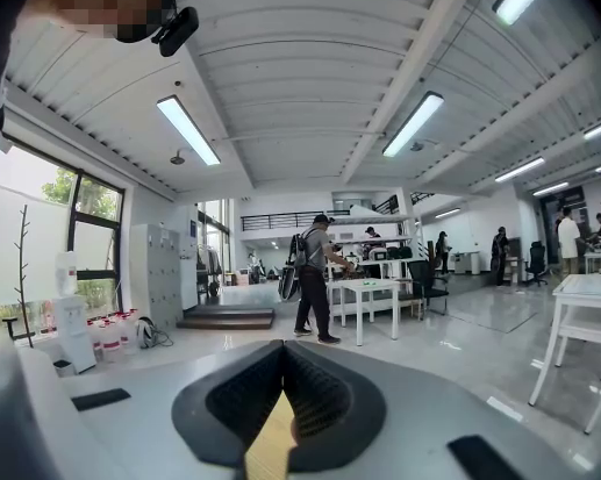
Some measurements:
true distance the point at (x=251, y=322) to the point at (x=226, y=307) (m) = 0.94
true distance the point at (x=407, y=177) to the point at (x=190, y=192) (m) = 5.12
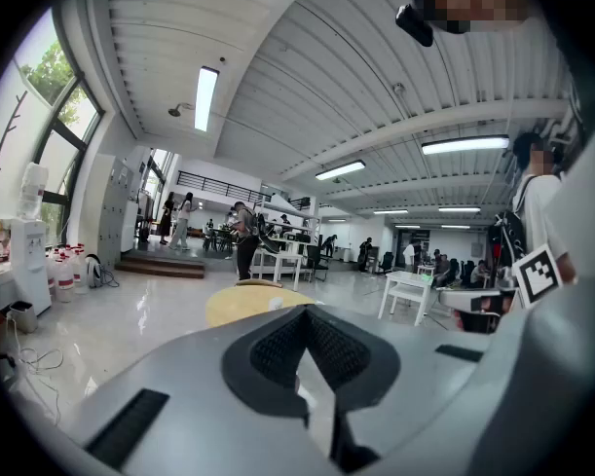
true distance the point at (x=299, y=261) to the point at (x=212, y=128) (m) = 3.20
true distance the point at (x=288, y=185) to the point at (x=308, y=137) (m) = 2.13
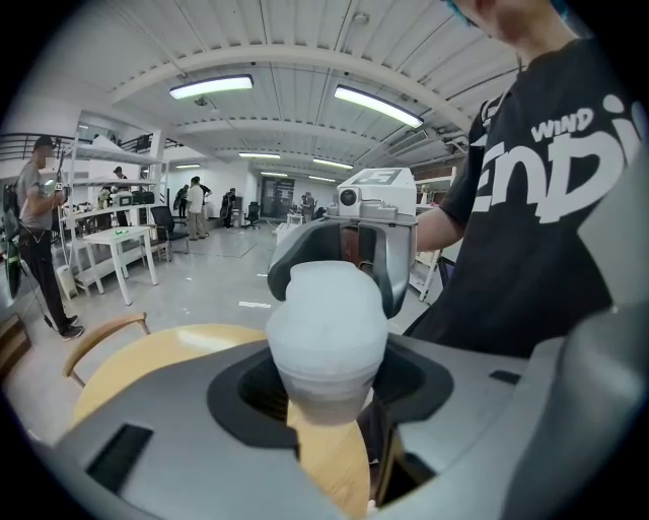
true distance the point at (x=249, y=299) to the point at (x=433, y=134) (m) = 3.88
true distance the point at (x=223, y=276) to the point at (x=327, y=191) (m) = 5.18
